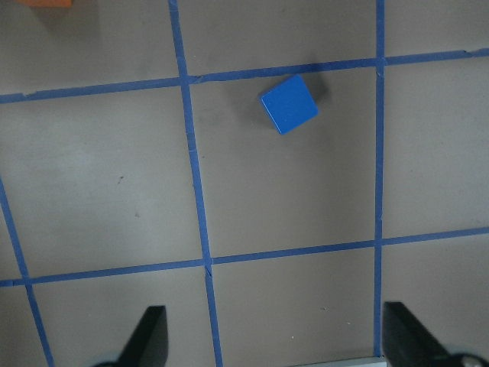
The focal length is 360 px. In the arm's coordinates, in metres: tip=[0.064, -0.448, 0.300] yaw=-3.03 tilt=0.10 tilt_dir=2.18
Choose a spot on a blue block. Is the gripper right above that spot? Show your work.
Blue block: at (289, 103)
Where the gripper would land: (244, 181)
Gap right in the image ≈ 0.049 m
Gap up in the image ≈ 0.096 m
Image right, in the arm's axes = (cos(yaw), sin(yaw)) = (cos(-3.03), sin(-3.03)) = (-0.994, -0.111)
Image up, in the arm's axes = (-sin(yaw), cos(yaw)) = (0.111, -0.994)
Move = gap right * image right + gap up * image up = 0.049 * (-0.994, -0.111) + 0.096 * (0.111, -0.994) = (-0.038, -0.101) m
Target = tip + move = (0.064, -0.448) + (-0.038, -0.101) = (0.026, -0.549) m
Distance to move = sqrt((-0.038)^2 + (-0.101)^2) = 0.108 m
Lined up (within 0.02 m)? 0.108 >= 0.02, so no
